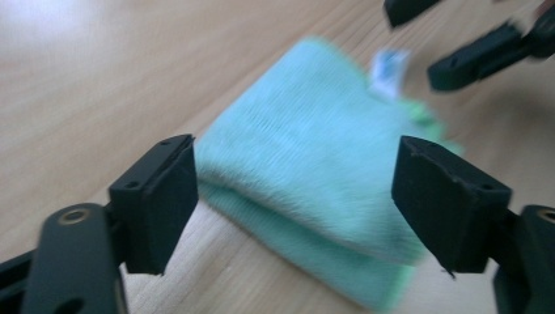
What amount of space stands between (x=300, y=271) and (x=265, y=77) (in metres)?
0.11

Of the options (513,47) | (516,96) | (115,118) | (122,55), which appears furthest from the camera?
(516,96)

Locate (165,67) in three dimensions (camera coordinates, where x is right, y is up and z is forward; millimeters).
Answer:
(-74, 59, 186)

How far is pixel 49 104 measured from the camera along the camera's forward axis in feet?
0.53

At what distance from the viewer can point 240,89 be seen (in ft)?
0.61

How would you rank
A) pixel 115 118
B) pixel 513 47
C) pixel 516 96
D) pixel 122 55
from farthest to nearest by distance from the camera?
pixel 516 96, pixel 122 55, pixel 115 118, pixel 513 47

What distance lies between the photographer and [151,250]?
7.3cm

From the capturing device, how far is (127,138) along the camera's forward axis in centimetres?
16.0

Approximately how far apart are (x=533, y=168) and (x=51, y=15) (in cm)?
34.7

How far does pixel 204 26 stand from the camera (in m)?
0.21

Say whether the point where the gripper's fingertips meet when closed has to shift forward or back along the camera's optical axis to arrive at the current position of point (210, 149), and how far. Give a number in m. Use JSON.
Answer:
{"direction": "forward", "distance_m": 0.031}

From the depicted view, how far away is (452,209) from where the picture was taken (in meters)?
0.08

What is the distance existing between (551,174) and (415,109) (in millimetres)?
108

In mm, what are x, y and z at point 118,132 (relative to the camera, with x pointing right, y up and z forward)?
(-90, 14, 160)

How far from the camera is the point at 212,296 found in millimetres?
131

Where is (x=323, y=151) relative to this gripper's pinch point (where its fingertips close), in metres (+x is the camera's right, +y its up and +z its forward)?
(0.016, 0.005, 0.046)

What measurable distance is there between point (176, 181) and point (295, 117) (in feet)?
0.31

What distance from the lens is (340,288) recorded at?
0.14 metres

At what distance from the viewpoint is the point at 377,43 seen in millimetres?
230

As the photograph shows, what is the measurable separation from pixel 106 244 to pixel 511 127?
261 millimetres

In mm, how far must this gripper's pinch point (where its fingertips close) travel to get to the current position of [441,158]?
48

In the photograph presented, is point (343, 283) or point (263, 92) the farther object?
point (263, 92)

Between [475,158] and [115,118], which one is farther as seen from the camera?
[475,158]

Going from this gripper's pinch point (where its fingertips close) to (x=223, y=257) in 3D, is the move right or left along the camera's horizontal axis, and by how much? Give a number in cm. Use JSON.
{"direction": "left", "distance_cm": 3.7}

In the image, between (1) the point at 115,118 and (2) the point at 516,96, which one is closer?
(1) the point at 115,118

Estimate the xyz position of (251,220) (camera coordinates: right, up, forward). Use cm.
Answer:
(-1.3, -3.2, 14.4)
